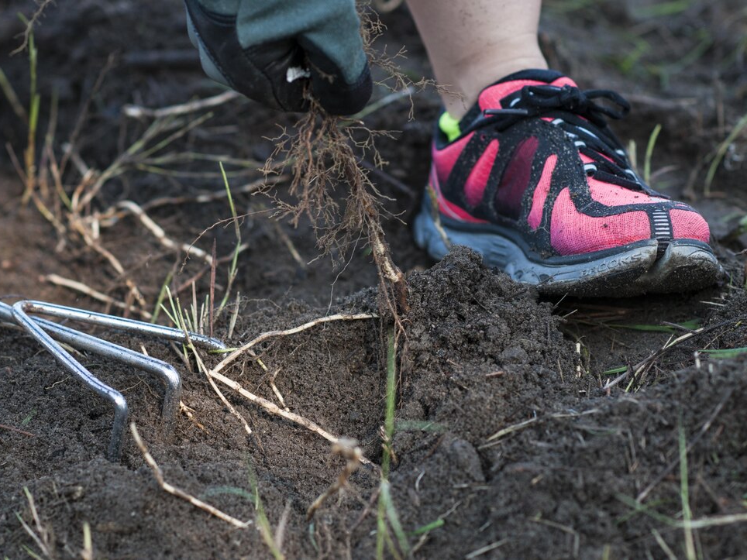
[request] how big is the dry grass stem located at x=290, y=331 lengthwise
[reply] 0.13 metres.
[request] width of the tangled fibrous root located at x=329, y=176?
[reply] 0.08 metres.
[request] How far does the chrome metal shaft located at x=88, y=343 lie from the point of view of this shot?
[reply] 0.81 metres.
[request] How far is it from the chrome metal shaft located at x=88, y=343 over to the tangled fibrous root located at x=329, y=176?
[reply] 0.22 metres.
